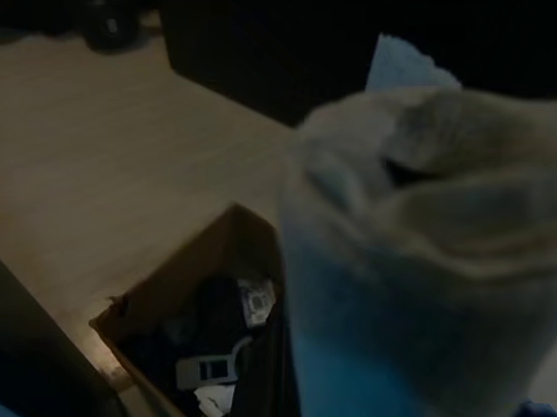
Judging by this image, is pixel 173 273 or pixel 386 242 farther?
pixel 173 273

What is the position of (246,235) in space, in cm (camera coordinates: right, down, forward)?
(-4.9, 4.1, 77.6)

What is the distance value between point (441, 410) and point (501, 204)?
2.4 cm

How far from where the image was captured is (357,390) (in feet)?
0.186

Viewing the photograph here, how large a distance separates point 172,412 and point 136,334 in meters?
0.173

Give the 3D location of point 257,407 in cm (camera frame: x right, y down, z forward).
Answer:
(-0.3, 2.9, 7.2)

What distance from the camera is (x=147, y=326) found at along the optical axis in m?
0.730

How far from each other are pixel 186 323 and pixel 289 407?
2.341ft

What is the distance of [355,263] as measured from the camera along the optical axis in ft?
0.167

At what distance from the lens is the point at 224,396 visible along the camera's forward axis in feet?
2.067

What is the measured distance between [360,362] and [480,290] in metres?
0.016

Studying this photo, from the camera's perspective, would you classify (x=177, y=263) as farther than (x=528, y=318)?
Yes

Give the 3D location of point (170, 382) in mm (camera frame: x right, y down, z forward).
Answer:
(-144, 233, 675)

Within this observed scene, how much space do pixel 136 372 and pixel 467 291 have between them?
61.5 centimetres

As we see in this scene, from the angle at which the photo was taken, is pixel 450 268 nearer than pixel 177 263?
Yes

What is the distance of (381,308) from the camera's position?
0.168 ft

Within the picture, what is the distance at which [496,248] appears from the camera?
0.049 metres

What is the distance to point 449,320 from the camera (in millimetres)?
49

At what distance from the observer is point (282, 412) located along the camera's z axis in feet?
0.231

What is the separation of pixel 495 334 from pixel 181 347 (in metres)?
0.718

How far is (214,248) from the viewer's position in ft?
2.514
